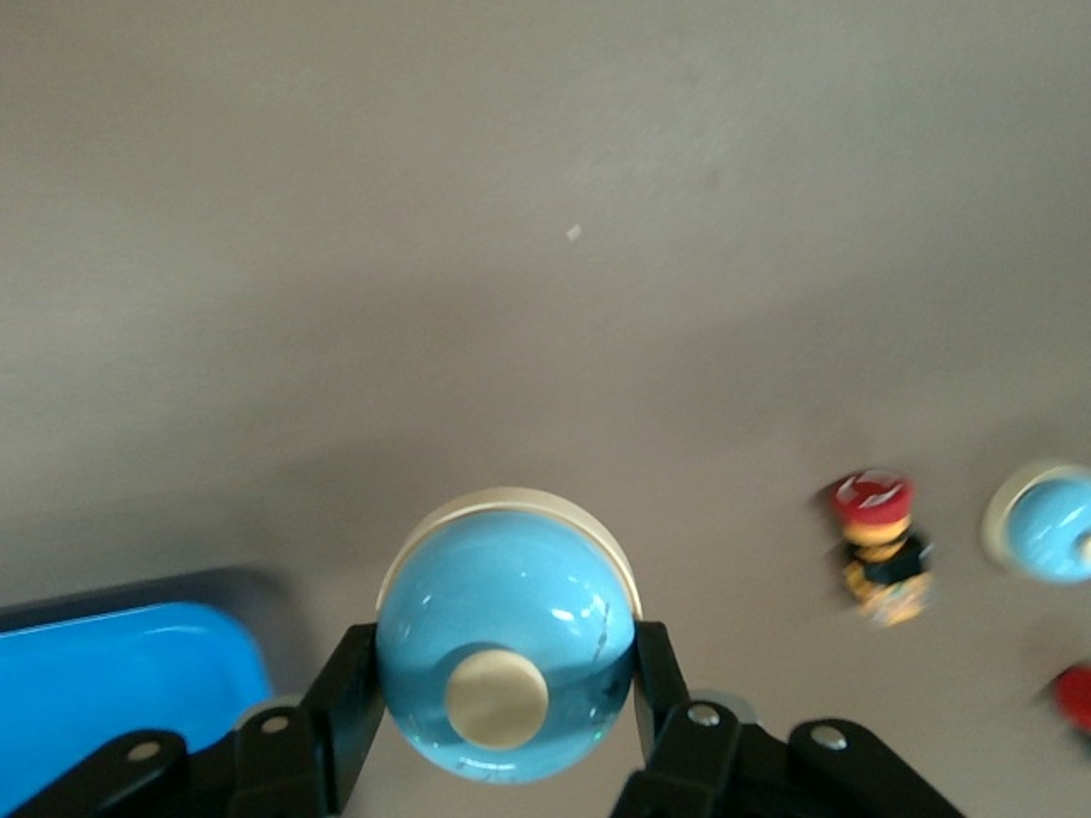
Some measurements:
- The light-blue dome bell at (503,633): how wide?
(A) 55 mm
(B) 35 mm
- (A)
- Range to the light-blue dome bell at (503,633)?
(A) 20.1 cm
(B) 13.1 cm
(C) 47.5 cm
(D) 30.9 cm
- (B)
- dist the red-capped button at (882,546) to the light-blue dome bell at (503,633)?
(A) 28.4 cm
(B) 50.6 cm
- (A)
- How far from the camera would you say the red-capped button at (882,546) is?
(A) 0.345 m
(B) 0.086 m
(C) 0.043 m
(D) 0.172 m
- (A)
